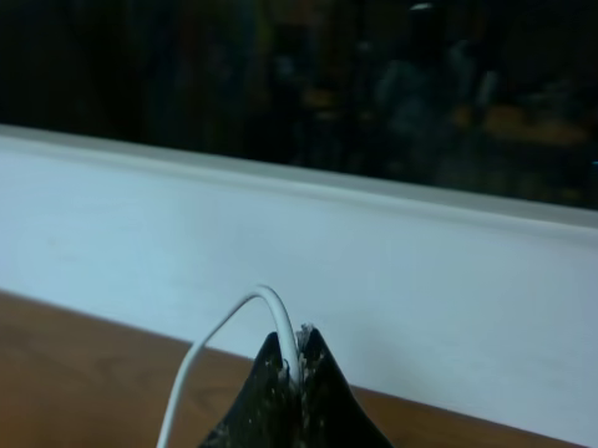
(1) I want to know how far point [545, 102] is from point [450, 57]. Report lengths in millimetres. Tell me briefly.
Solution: Straight-line distance, point [545, 102] to point [450, 57]: 126 mm.
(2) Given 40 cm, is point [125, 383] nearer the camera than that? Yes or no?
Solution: no
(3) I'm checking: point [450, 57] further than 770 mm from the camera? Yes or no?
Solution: no
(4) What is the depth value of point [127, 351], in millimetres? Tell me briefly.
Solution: Along the camera's viewing axis, point [127, 351] is 767 mm out.
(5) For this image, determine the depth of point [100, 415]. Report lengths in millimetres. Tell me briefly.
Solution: Point [100, 415] sits 645 mm from the camera.
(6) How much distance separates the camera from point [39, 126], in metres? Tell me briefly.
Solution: The camera sees point [39, 126] at a depth of 0.721 m.
